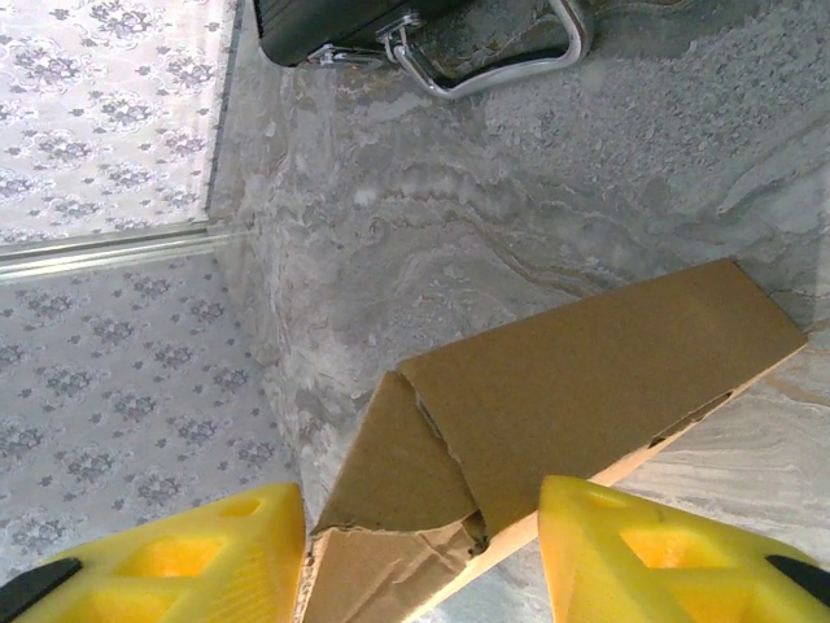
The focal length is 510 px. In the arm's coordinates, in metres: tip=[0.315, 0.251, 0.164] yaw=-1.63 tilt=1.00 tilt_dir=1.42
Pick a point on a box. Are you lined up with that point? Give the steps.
Box: pixel (580, 388)
Where the gripper would land if lowered straight down: (436, 497)
Offset right in the picture ≈ -0.004 m
Offset up in the picture ≈ 0.007 m
Picture right, in the arm's axes = (cos(yaw), sin(yaw)) = (cos(-1.63), sin(-1.63)) = (-0.059, -0.998)
Picture up, in the arm's axes = (-sin(yaw), cos(yaw)) = (0.998, -0.059)
Move = offset right * picture right + offset up * picture up = -0.004 * (-0.059, -0.998) + 0.007 * (0.998, -0.059) = (0.007, 0.004) m
Goal = tip + move = (0.315, 0.251) + (0.007, 0.004) = (0.322, 0.255) m
Length of the move = sqrt(0.007^2 + 0.004^2) = 0.008 m
Lined up (within 0.02 m)? 0.008 < 0.02, so yes
